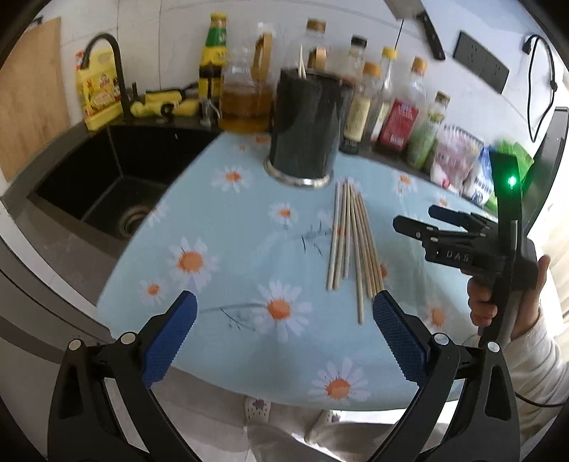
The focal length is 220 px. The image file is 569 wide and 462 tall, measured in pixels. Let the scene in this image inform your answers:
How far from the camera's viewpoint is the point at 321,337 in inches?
7.49

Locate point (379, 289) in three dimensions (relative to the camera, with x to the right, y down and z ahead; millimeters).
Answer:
(112, 68, 232)

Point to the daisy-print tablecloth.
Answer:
(231, 256)

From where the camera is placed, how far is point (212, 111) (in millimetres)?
402

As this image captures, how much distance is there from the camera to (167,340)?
0.074m

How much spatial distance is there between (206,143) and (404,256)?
1.439 ft

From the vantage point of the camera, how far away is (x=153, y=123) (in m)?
0.428

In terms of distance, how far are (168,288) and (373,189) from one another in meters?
0.346

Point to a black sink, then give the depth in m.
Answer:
(107, 178), 0.491 m

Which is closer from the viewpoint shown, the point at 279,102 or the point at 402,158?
the point at 279,102

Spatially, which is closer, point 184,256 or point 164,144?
point 184,256

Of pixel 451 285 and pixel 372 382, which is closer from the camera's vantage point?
pixel 372 382

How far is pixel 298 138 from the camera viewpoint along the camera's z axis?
0.880 feet

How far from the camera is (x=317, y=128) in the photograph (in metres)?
0.254

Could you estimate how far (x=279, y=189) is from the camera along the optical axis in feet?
1.042

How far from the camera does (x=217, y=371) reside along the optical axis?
6.16 inches

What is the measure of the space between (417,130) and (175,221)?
1.695 ft

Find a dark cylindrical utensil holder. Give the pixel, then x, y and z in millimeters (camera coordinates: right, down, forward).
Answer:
(308,128), at (31, -129, 254)

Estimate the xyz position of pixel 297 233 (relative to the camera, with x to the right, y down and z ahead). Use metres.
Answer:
(0.017, 0.003, 0.268)

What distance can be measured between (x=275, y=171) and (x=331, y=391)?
301mm
